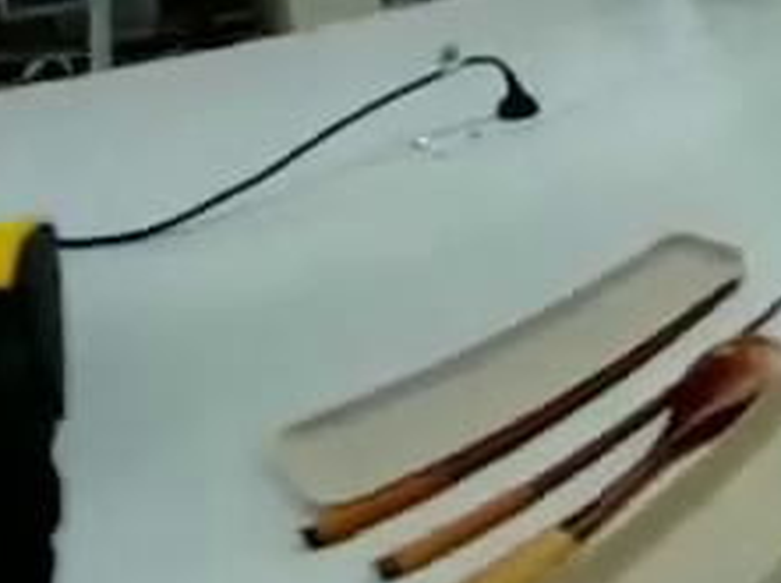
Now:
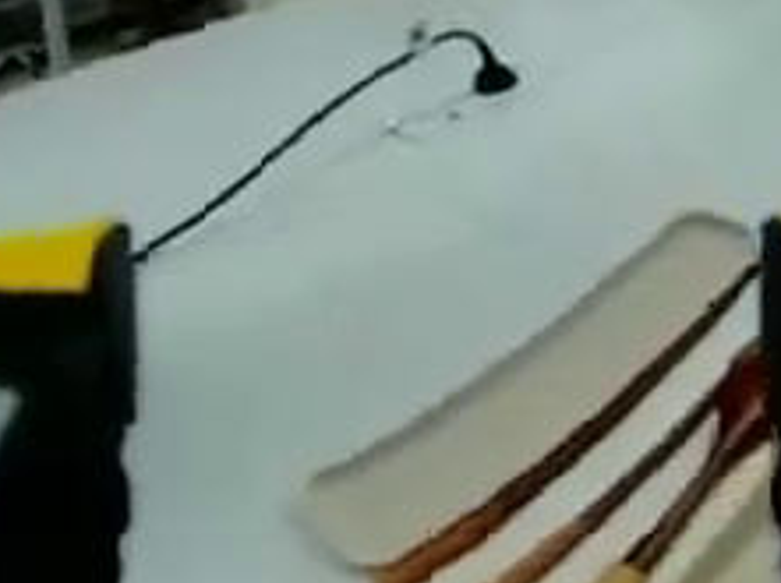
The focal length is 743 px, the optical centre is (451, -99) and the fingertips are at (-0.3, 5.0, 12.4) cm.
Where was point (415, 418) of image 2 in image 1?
[387, 386]
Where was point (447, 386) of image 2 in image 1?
[422, 363]
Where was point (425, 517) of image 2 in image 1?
[379, 471]
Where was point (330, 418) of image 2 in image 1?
[309, 381]
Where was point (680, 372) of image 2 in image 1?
[641, 372]
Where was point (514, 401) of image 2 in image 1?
[479, 382]
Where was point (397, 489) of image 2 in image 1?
[359, 445]
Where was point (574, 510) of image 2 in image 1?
[518, 479]
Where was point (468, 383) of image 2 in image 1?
[442, 361]
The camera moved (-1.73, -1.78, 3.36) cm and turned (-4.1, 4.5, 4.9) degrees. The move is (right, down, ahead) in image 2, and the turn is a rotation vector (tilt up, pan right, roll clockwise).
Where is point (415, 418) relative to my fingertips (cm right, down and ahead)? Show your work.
Same point in image 1: (387, 386)
Lens distortion: too large to triangulate
Estimated depth ≈ 24.7 cm
Right of the camera ≈ -1.5 cm
Down from the camera ≈ 21.0 cm
Offset = (right, down, depth) - fingertips = (-1.5, 21.0, 24.7) - (-0.3, 5.0, 12.4) = (-1.2, 16.0, 12.3) cm
Between the fingers? no
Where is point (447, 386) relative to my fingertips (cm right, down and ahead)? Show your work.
Same point in image 1: (422, 363)
Lens distortion: too large to triangulate
Estimated depth ≈ 26.8 cm
Right of the camera ≈ -0.2 cm
Down from the camera ≈ 20.8 cm
Offset = (right, down, depth) - fingertips = (-0.2, 20.8, 26.8) - (-0.3, 5.0, 12.4) = (0.1, 15.8, 14.4) cm
Between the fingers? no
